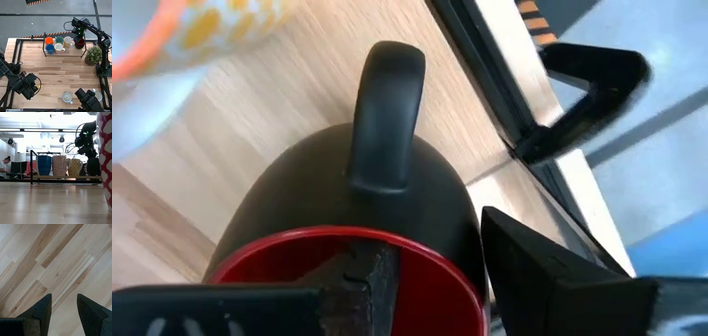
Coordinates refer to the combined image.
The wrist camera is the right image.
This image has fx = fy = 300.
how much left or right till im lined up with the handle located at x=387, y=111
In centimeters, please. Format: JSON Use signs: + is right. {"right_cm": -1.9}
